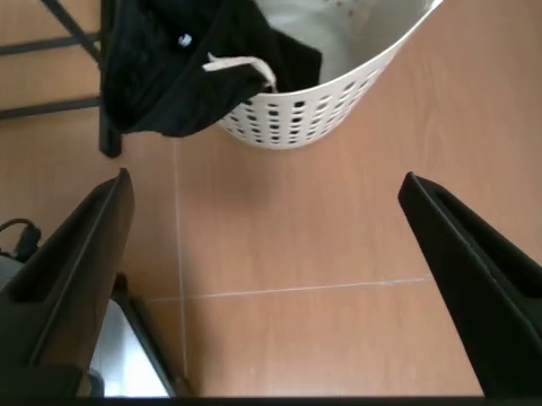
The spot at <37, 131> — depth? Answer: 77.8 centimeters.
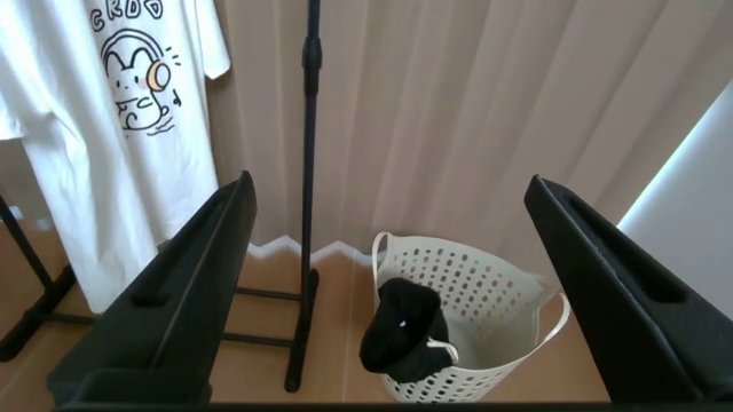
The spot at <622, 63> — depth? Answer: 89.7 centimeters.
